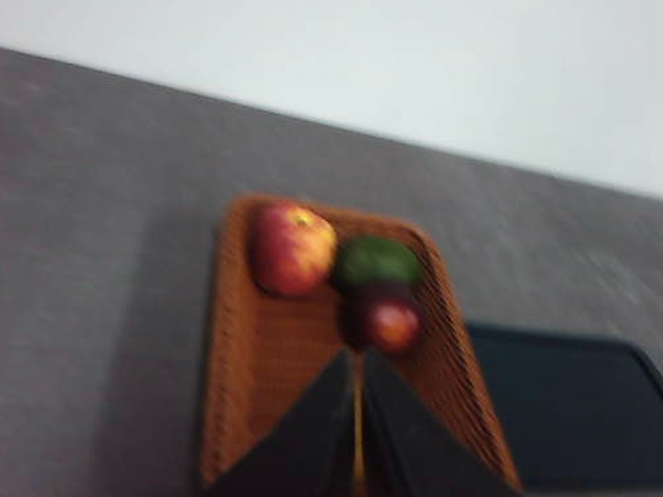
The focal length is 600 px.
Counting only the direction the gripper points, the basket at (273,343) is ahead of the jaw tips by 30 cm.
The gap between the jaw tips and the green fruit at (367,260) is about 39 cm.
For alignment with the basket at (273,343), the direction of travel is left.
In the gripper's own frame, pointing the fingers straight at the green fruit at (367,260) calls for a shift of 1 cm to the right and 14 cm down.
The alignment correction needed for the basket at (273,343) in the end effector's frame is 7 cm to the left and 18 cm down.
